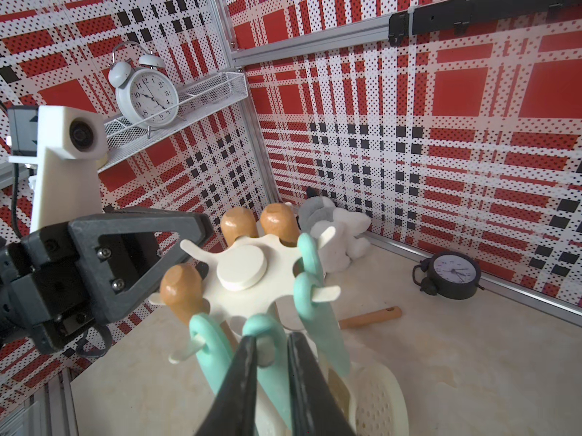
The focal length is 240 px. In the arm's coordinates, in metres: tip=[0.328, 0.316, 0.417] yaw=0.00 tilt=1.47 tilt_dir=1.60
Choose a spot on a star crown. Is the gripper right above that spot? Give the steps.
Star crown: pixel (242, 266)
Where the gripper would land: (273, 358)
Gap right in the picture ≈ -0.016 m
Gap up in the picture ≈ 0.045 m
Picture right, in the arm's axes = (cos(yaw), sin(yaw)) = (cos(0.00), sin(0.00)) = (1.000, 0.000)
Picture up, in the arm's axes = (-sin(yaw), cos(yaw)) = (0.000, 1.000)
Move = gap right · picture right + gap up · picture up = -0.016 · (1.000, 0.000) + 0.045 · (0.000, 1.000) = (-0.016, 0.045) m
New position = tip + move = (0.328, 0.316) + (-0.016, 0.045) = (0.312, 0.361) m
Length of the move = √((-0.016)² + 0.045²) = 0.048 m
Lined up (within 0.02 m)? 0.048 ≥ 0.02, so no
